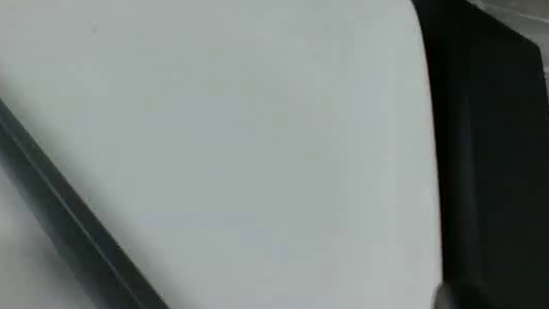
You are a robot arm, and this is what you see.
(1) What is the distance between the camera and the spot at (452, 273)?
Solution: approx. 25.5cm
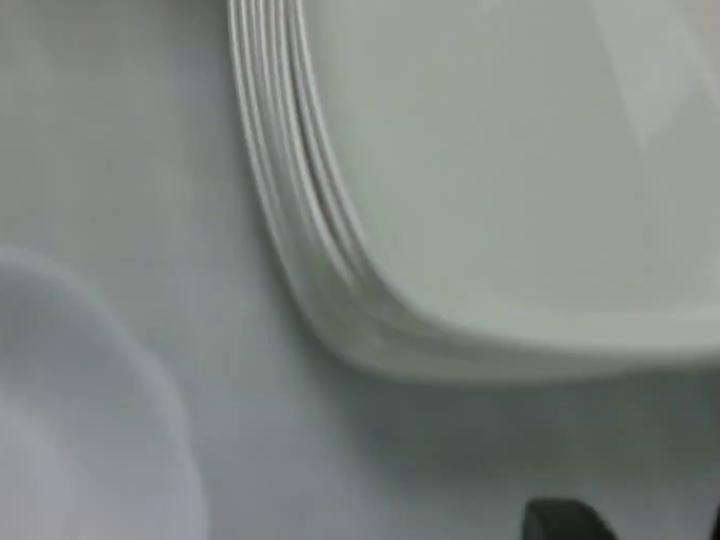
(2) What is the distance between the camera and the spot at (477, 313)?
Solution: approx. 31.9cm
